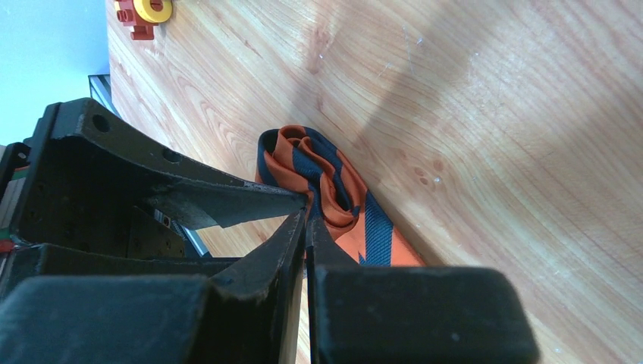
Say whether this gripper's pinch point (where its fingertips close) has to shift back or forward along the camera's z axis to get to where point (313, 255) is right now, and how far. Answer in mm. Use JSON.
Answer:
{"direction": "back", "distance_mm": 55}

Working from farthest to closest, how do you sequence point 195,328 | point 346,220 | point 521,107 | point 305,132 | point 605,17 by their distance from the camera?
point 305,132 > point 346,220 > point 521,107 > point 605,17 > point 195,328

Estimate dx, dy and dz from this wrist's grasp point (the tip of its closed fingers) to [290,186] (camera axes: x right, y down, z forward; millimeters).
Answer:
(-10, -14, 34)

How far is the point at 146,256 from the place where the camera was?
0.161 metres

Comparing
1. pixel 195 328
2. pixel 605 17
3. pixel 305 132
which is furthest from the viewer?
pixel 305 132

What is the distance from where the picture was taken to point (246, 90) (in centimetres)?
24.0

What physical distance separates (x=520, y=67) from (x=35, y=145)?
0.182 m

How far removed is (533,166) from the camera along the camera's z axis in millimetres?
125

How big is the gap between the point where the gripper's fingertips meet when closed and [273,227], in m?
0.126

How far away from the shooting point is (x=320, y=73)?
18.6 cm

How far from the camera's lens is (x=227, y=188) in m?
0.164

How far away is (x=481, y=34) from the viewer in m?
0.124

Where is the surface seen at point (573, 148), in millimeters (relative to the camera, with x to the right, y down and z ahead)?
(91, -11, 115)

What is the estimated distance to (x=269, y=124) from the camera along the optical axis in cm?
23.2

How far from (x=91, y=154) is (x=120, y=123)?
0.019 meters

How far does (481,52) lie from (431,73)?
0.021m

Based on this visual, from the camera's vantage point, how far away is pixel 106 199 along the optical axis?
0.467 ft

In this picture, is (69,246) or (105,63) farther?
(105,63)

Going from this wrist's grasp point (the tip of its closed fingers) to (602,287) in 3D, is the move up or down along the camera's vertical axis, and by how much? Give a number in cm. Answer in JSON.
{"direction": "down", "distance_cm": 2.2}

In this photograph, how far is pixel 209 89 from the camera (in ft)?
0.904

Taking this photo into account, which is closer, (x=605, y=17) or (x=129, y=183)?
(x=605, y=17)

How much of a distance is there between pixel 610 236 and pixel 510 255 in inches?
1.39

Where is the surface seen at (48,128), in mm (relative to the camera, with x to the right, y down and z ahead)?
(-102, -19, 121)

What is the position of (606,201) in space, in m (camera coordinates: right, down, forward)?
(0.101, 0.007, 0.113)

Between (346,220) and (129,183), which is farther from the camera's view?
(346,220)

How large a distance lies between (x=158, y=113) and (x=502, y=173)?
1.171 feet

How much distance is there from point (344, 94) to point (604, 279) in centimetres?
13.7
